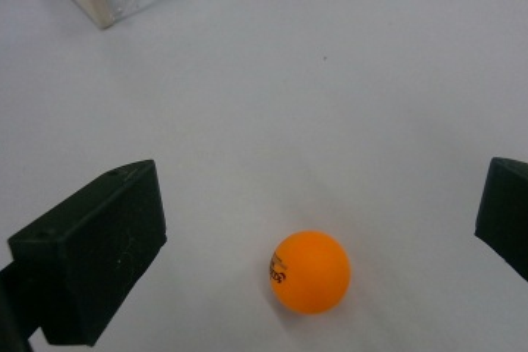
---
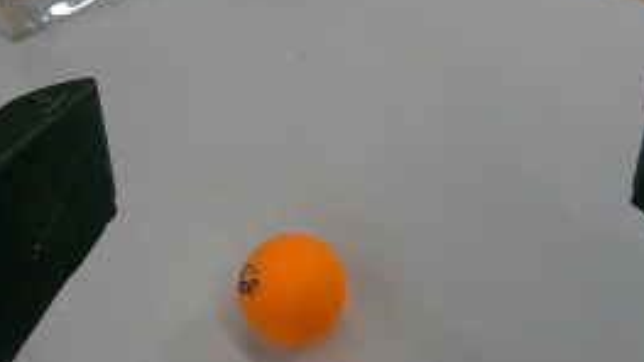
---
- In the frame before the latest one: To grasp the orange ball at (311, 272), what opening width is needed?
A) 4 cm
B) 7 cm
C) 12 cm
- A) 4 cm
